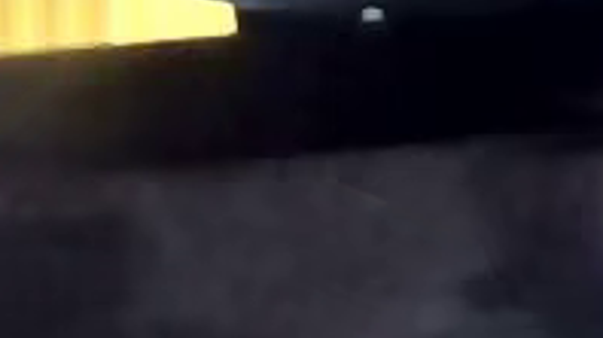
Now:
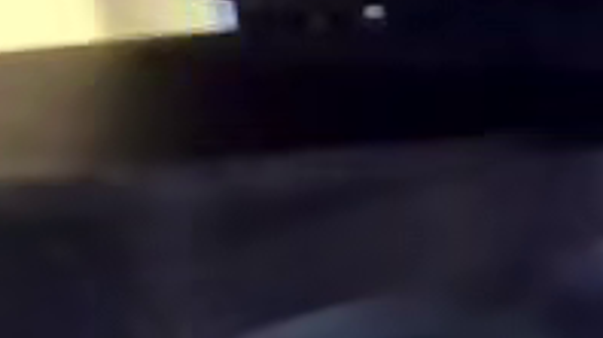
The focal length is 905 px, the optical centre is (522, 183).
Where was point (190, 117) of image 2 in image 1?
on the gripper
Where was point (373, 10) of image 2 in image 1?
on the gripper
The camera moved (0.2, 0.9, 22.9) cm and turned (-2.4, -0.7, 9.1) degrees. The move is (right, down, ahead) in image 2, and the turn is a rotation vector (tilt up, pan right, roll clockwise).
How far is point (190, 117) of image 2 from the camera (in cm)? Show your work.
Match in image 1: it moves with the camera, so can't triangulate
Depth by eye ≈ 7.1 cm
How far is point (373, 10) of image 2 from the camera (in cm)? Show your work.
Match in image 1: it moves with the camera, so can't triangulate
Depth by eye ≈ 7.4 cm
